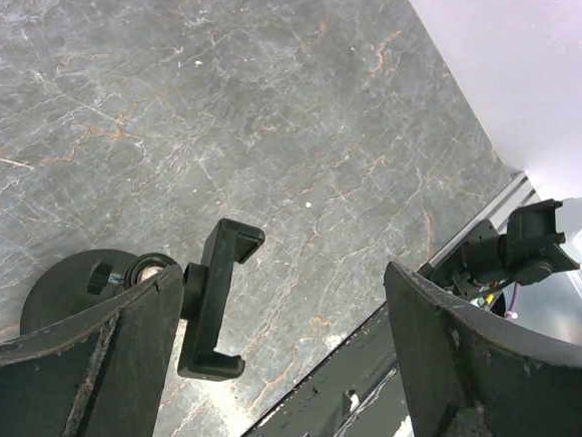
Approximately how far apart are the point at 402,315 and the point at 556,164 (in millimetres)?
763

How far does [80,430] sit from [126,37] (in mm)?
421

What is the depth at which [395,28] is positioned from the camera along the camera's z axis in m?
0.683

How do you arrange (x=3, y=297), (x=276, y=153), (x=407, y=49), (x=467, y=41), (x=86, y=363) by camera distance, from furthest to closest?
(x=467, y=41)
(x=407, y=49)
(x=276, y=153)
(x=3, y=297)
(x=86, y=363)

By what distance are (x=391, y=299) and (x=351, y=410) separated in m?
0.317

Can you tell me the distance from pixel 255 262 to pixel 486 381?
1.113ft

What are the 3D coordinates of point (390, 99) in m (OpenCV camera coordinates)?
(0.154, -0.184, 0.611)

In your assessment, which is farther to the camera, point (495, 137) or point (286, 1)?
point (495, 137)

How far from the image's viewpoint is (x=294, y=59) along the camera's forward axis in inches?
20.67

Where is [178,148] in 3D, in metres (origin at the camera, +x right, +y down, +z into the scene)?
(-0.114, -0.070, 0.398)

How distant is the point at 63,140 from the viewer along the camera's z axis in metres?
0.342

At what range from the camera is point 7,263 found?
294 mm

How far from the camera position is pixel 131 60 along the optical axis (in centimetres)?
40.0

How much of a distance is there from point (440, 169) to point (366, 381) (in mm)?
358

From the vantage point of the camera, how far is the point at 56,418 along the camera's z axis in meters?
0.068

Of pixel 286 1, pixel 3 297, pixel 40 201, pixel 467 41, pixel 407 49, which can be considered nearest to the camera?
pixel 3 297

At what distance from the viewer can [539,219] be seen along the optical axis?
18.50 inches

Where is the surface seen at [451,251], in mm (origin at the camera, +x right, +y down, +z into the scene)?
(235, 48, 574)

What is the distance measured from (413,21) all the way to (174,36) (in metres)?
0.484

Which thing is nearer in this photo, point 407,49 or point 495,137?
point 407,49

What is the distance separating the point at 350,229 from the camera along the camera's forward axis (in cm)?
48.7

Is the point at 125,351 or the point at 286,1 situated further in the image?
the point at 286,1

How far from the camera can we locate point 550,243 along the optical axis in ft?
1.459
